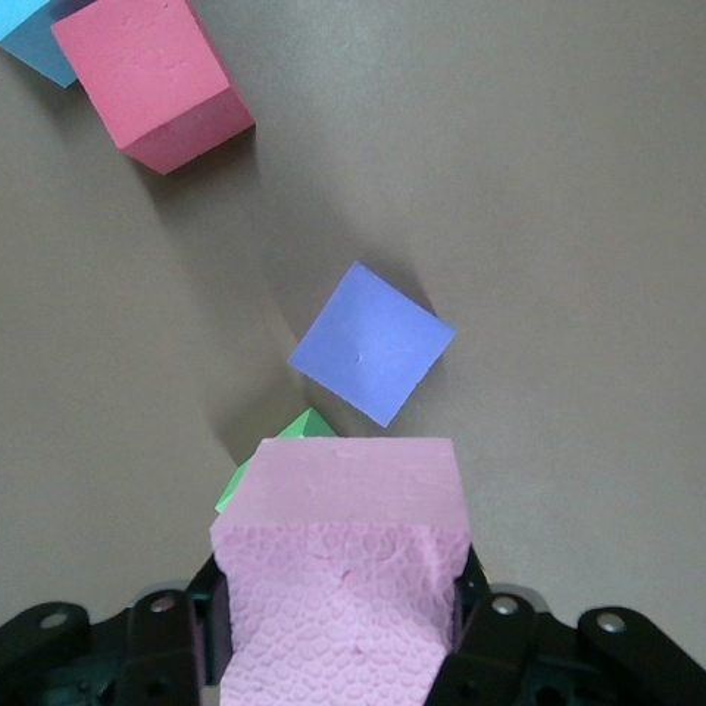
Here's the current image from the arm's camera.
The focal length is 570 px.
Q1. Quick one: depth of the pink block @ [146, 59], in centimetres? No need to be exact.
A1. Estimated at 25 centimetres.

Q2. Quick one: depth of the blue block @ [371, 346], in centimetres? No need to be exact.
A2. Estimated at 28 centimetres.

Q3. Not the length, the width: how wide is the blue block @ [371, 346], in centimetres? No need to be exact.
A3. Somewhere near 6 centimetres.

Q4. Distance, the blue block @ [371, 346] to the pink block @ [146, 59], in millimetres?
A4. Approximately 165 millimetres.

